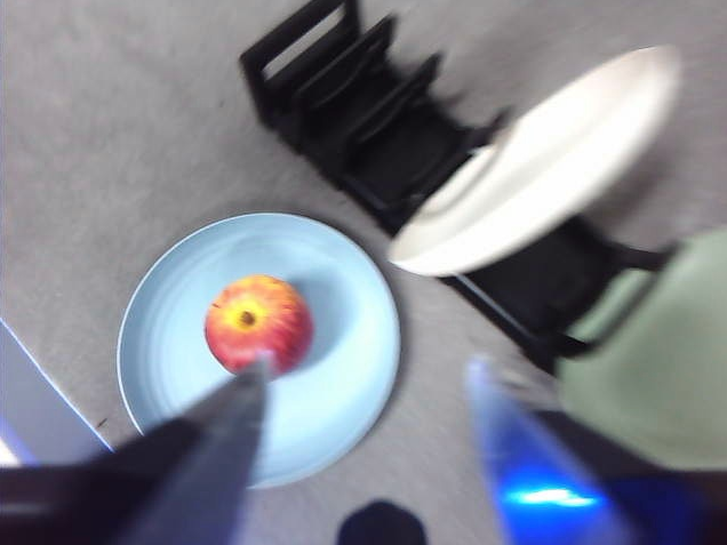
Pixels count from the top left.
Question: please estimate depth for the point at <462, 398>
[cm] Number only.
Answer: 39.0

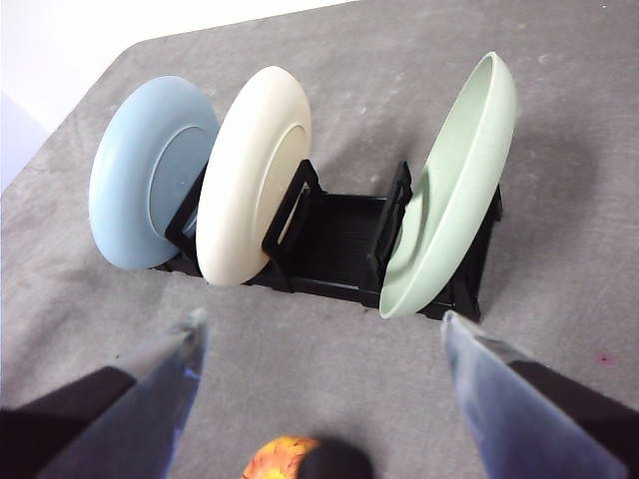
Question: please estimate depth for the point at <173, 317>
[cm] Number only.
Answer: 48.8

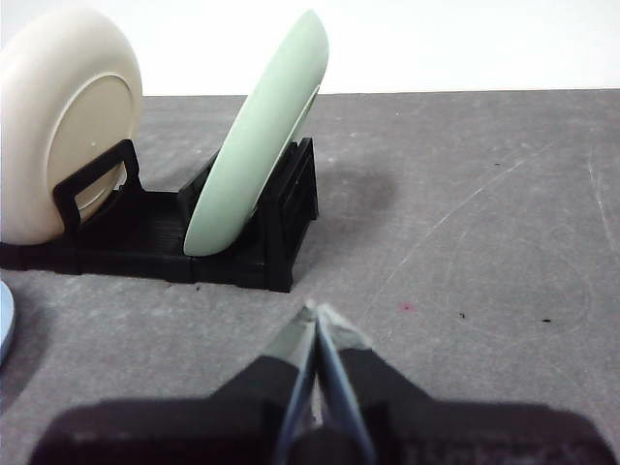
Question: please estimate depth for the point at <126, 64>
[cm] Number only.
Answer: 36.4

